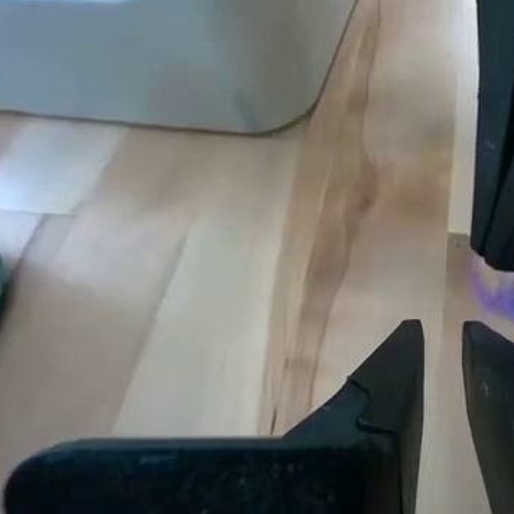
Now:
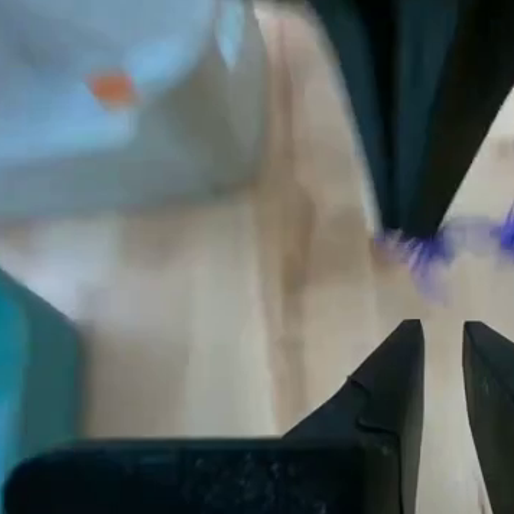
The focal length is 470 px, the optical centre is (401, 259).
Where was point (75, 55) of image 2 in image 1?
out of view
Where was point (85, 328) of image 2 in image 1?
[23, 268]
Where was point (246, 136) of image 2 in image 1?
[310, 62]
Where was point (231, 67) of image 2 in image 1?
out of view
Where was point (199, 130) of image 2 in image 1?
[249, 23]
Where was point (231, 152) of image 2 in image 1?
[286, 75]
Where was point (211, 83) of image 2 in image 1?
out of view
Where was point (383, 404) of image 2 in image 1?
on the gripper
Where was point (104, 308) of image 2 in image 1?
[58, 247]
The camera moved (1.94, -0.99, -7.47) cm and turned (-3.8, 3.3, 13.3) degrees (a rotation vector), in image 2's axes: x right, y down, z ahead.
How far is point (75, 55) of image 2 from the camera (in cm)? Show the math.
Same point in image 1: out of view, so can't triangulate
Depth by eye ~ 30.3 cm
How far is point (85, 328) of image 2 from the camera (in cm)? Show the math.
Same point in image 1: (23, 268)
Lens distortion: too large to triangulate
Depth by eye ~ 22.3 cm
